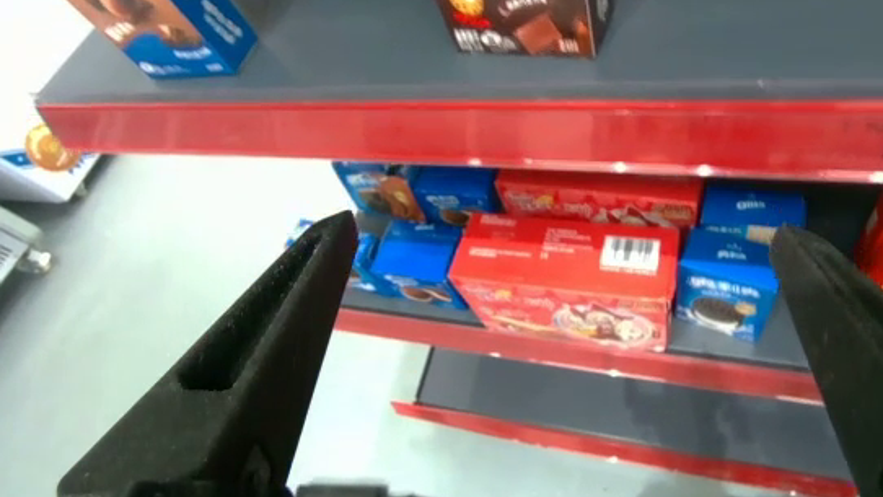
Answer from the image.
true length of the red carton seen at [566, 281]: 24cm
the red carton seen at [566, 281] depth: 55cm
